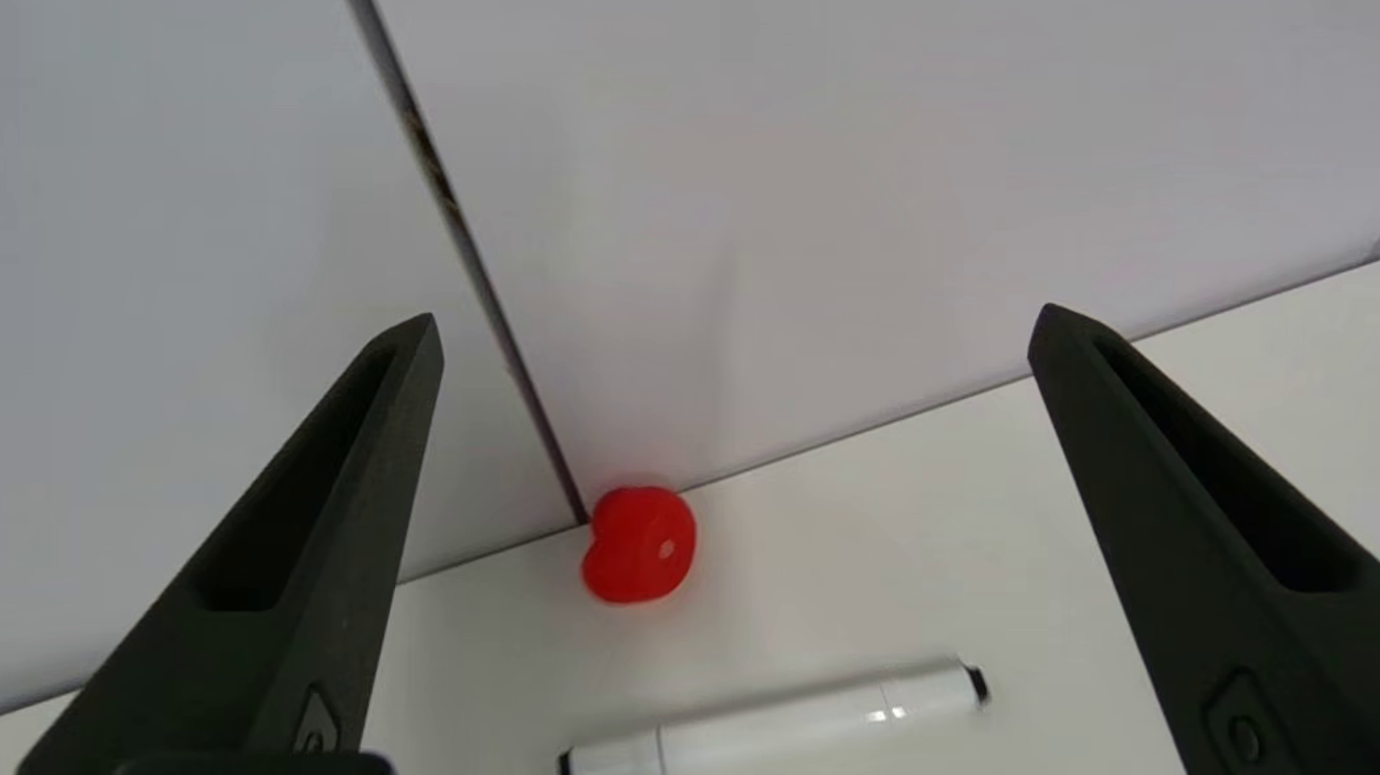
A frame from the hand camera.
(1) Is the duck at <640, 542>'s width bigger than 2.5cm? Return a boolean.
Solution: True
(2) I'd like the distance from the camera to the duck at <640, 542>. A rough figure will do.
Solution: Looks like 34cm.
